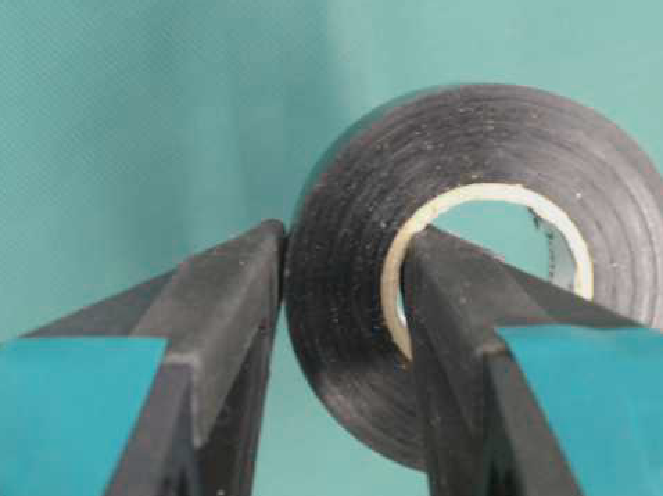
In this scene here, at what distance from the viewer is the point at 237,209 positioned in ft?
0.742

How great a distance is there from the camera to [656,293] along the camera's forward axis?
0.460 feet

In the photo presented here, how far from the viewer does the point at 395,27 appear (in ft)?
0.721

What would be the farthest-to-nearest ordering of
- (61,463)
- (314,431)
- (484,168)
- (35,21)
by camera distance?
(314,431)
(35,21)
(484,168)
(61,463)

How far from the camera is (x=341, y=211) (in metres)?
0.138

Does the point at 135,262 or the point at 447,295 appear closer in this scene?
the point at 447,295

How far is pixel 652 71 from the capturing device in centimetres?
22.7

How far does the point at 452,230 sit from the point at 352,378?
9.7cm

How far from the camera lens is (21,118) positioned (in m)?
0.218

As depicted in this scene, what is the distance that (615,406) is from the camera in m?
0.077

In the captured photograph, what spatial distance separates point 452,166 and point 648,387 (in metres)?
0.064

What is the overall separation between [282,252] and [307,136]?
0.270ft

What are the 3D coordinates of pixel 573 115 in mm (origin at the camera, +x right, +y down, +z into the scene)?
(38, -21, 137)

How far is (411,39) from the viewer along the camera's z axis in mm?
221

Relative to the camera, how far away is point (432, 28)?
221 millimetres

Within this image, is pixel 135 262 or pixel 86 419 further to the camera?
pixel 135 262

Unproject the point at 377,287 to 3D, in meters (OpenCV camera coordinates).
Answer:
(0.007, 0.006, 0.140)

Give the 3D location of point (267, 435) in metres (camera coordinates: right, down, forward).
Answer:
(-0.017, 0.050, 0.239)

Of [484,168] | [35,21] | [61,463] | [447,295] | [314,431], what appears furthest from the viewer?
[314,431]

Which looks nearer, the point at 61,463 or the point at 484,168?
the point at 61,463

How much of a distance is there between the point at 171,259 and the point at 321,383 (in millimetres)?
95

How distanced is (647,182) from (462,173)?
0.096 feet

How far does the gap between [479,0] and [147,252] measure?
10.6 cm
